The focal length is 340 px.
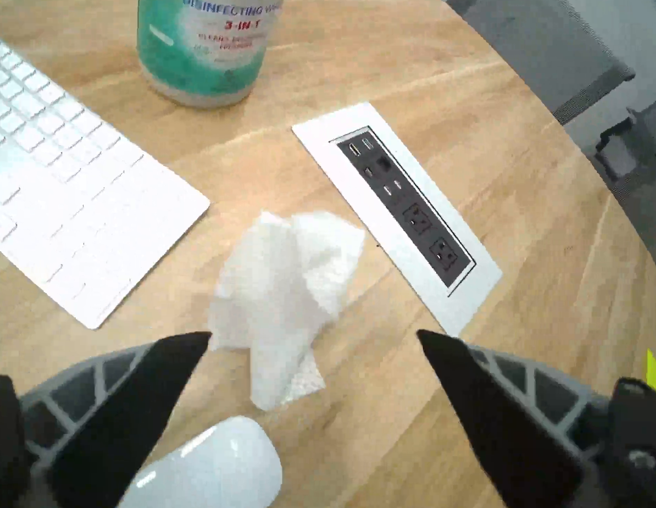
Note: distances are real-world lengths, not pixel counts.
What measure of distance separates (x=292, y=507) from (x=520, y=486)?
177 millimetres

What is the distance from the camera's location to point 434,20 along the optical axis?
1.894 ft

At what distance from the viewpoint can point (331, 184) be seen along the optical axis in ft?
1.008

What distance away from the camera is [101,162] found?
21.4 centimetres

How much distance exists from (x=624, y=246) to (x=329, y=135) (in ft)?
2.012

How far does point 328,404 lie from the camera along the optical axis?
0.229m

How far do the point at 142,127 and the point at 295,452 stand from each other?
0.262 metres

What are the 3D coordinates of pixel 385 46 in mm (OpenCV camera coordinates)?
(82, -292, 452)

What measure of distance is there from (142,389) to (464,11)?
42.72 inches

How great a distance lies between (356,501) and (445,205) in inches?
11.36

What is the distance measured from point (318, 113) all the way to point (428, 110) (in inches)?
6.84

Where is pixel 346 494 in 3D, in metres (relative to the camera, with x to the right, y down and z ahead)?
(0.013, 0.159, 0.210)

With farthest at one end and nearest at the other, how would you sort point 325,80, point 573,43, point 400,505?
point 573,43 → point 325,80 → point 400,505

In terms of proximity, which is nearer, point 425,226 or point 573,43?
point 425,226

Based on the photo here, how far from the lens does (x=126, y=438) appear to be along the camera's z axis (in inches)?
2.72

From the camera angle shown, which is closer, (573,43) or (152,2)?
(152,2)

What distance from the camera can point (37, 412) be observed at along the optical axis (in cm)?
5.2

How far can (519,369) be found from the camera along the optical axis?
0.082 meters

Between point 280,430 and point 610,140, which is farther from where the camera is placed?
point 610,140

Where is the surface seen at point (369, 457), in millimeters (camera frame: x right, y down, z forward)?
(29, 141, 226)

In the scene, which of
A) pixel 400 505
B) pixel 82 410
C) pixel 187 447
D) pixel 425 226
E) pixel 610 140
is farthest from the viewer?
pixel 610 140

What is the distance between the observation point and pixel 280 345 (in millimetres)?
206

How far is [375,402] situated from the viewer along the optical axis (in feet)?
0.799
